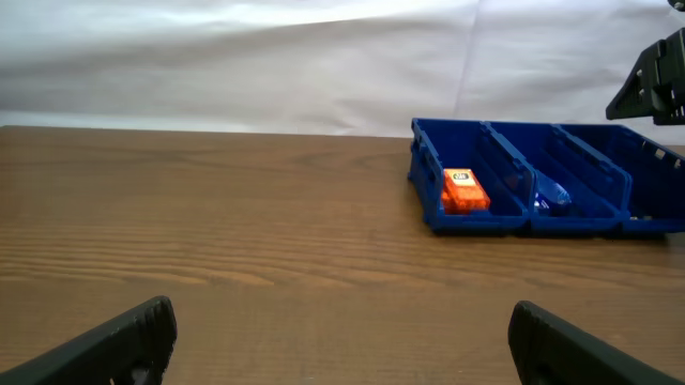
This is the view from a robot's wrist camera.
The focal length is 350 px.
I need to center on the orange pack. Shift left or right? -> Right.
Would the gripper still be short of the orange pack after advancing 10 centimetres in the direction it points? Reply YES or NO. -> YES.
